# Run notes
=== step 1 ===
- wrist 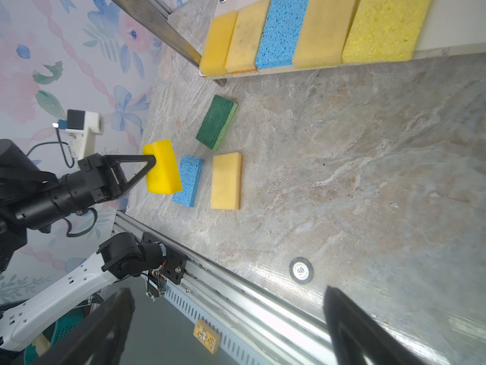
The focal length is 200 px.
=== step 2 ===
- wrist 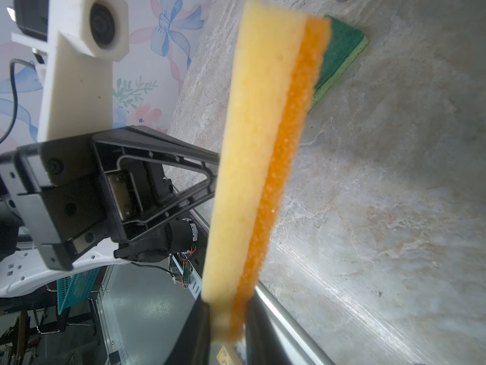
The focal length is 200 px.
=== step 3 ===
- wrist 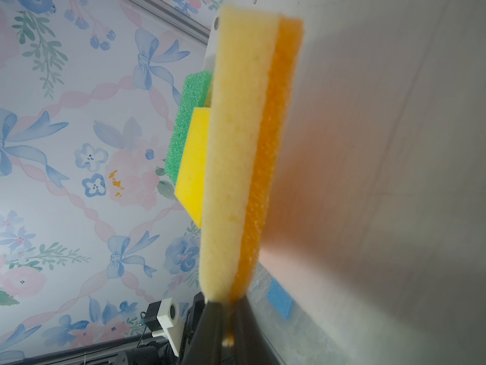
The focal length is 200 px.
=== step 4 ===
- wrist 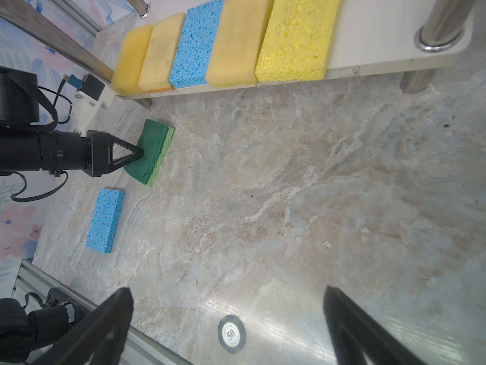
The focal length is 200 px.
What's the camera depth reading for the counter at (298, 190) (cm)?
27.4 centimetres

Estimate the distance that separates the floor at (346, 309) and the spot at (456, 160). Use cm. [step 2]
18.5 centimetres

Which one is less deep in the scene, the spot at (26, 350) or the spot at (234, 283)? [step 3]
the spot at (234, 283)

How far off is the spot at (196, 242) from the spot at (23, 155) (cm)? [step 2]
35.4 centimetres

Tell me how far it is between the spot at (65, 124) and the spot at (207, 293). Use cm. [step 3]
61.0 centimetres

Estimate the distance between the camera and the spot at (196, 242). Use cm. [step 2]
41.9 centimetres

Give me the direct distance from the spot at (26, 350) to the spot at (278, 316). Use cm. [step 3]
73.6 centimetres

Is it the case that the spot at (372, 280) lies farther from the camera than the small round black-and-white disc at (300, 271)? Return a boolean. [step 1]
false

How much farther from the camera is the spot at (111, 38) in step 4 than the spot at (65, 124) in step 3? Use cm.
12.9 centimetres

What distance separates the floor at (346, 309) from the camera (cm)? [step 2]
25.2 centimetres

